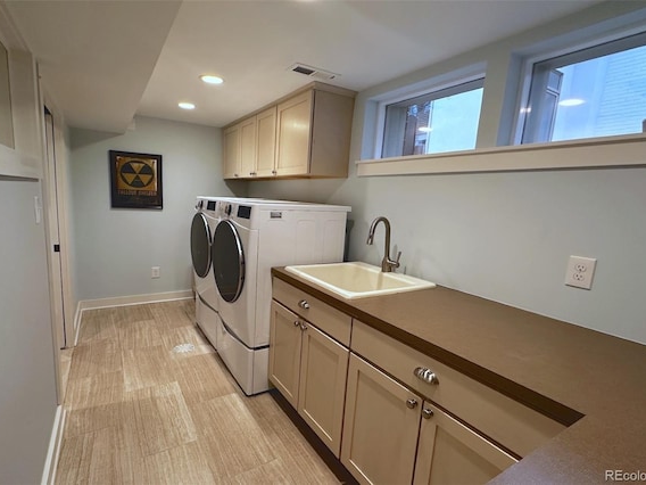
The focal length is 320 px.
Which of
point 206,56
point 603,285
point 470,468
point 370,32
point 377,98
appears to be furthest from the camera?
point 377,98

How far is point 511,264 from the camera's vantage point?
1.52m

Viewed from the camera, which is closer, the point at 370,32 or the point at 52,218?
the point at 370,32

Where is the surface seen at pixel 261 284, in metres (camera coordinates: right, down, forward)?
(-0.39, 0.26, 1.99)

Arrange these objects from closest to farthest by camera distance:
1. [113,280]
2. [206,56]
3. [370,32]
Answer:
[370,32]
[206,56]
[113,280]

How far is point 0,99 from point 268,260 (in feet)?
4.56

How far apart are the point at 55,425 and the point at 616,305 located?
2.57 metres

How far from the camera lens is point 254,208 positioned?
1.89m

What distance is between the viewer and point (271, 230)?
6.40 ft

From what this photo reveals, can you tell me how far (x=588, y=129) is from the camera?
54.0 inches

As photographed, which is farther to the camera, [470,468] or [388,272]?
[388,272]

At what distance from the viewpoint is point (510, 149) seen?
1.49m

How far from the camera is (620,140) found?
117 cm

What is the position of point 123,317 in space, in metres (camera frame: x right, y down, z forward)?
(-2.06, 0.77, 3.25)

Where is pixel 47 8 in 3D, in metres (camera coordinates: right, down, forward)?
(-0.91, -0.77, 1.04)

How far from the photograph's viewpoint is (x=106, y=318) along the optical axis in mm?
3195

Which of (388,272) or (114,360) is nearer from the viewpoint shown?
(388,272)

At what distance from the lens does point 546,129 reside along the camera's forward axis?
152 cm

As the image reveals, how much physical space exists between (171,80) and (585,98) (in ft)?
7.88

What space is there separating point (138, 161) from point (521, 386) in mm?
3789

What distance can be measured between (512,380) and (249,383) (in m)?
1.67

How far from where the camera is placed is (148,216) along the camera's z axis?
3.56m

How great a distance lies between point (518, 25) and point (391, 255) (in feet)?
4.22
